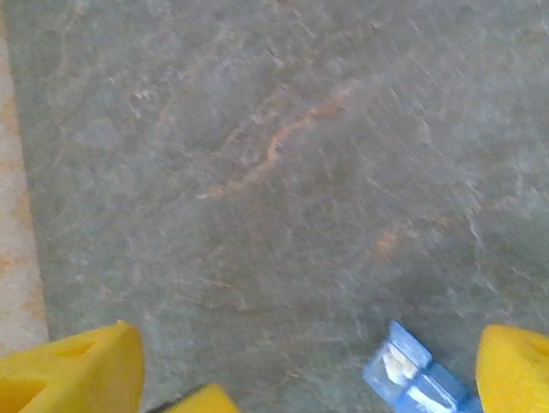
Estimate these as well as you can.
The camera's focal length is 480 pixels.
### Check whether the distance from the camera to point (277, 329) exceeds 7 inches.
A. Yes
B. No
A.

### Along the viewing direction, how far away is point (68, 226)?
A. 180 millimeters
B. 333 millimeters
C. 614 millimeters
C.

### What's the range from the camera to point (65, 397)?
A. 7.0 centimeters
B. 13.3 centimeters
A.

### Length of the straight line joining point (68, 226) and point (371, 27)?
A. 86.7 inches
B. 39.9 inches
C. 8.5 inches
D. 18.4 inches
D.

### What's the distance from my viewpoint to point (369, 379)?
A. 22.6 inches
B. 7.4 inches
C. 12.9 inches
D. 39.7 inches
C.

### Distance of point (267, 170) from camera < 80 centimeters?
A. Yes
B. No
A.

